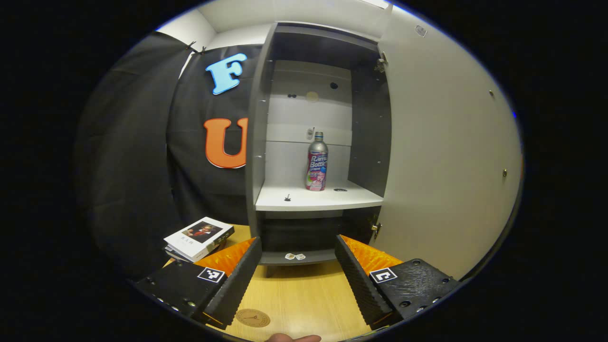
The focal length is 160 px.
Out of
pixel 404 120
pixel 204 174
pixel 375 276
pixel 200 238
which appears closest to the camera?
pixel 375 276

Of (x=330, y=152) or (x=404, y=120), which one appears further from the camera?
(x=330, y=152)

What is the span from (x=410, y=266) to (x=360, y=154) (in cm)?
50.0

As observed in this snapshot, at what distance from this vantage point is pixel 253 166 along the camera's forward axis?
0.923 feet

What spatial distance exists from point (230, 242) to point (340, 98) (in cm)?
85.8

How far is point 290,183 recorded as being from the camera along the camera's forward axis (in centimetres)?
51.7

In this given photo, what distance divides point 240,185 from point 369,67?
82.4cm

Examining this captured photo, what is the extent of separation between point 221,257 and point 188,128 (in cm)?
82.8

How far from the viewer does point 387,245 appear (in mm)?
311

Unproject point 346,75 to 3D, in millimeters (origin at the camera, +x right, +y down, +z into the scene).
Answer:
(211, -505, 549)

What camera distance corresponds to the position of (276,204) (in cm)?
31.8

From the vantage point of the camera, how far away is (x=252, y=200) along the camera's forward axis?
0.286 metres

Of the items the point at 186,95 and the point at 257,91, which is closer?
the point at 257,91

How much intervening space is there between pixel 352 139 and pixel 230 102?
2.128 feet

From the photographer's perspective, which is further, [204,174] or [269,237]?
[204,174]

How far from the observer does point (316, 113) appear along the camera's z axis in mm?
558

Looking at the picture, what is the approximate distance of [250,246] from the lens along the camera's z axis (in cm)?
11.8

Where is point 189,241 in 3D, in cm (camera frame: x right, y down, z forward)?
(-37.8, 26.7, 35.4)

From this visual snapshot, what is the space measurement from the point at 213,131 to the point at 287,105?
425mm

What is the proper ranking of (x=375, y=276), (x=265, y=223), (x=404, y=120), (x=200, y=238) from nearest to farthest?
1. (x=375, y=276)
2. (x=404, y=120)
3. (x=200, y=238)
4. (x=265, y=223)

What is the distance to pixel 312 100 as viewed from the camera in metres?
0.548

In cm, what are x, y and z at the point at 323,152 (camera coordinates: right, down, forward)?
(6.3, -6.2, 42.1)

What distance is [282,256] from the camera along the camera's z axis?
36.2 cm
